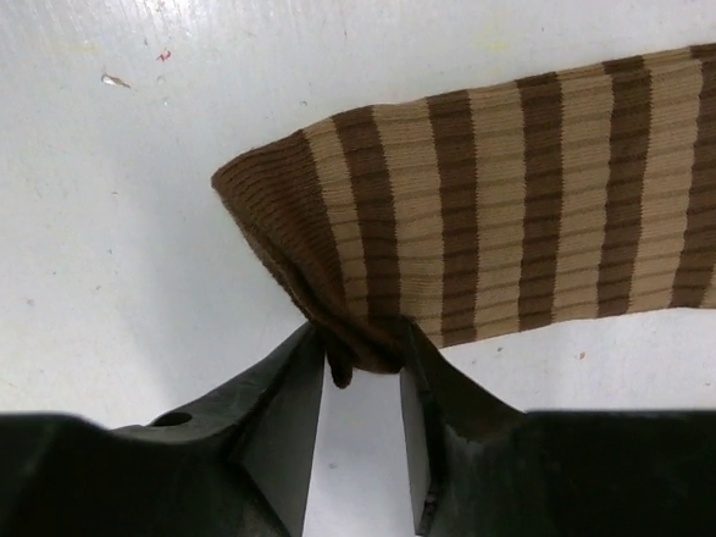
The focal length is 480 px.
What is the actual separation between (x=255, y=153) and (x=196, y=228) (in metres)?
0.034

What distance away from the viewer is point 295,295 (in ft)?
0.438

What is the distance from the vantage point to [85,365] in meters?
0.160

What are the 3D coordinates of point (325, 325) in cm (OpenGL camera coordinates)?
(-0.9, -1.6, -13.9)

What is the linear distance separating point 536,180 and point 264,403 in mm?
96

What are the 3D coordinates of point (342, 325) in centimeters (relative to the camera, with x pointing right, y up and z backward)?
(-0.5, -1.7, -14.1)

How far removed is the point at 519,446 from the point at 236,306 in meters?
0.130

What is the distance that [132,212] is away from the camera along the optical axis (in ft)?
0.458

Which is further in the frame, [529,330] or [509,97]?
[529,330]

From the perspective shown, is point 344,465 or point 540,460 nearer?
point 540,460

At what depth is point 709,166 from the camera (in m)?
0.135

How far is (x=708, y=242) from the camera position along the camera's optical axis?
0.469 ft

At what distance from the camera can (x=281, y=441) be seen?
0.088m

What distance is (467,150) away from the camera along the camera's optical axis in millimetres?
129

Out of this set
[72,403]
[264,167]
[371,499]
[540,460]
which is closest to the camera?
[540,460]

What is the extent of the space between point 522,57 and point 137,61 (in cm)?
10.1

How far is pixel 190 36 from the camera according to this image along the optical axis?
12.2cm

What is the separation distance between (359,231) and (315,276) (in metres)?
0.018

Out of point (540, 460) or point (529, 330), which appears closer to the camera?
point (540, 460)

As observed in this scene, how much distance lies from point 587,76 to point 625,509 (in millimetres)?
128

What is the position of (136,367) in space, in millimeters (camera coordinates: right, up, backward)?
(-74, -33, -161)

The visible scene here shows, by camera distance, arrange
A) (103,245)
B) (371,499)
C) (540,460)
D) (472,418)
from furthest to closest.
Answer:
(371,499)
(103,245)
(472,418)
(540,460)

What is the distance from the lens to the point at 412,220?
0.134 m
